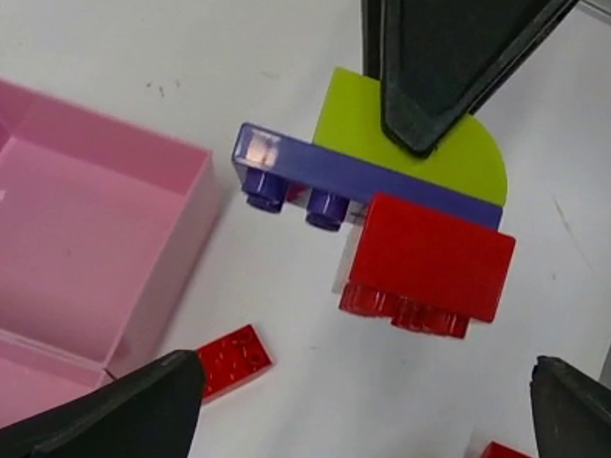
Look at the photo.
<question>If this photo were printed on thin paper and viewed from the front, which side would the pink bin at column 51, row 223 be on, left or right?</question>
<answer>Left.</answer>
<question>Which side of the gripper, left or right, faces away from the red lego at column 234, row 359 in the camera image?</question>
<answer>Right.</answer>
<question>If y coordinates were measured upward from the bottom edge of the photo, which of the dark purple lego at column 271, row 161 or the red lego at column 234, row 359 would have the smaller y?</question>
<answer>The red lego.</answer>
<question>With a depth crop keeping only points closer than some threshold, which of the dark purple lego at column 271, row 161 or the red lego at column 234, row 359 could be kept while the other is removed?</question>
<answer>The dark purple lego.</answer>
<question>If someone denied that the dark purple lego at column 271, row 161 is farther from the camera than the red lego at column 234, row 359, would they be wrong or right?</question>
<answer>Right.</answer>
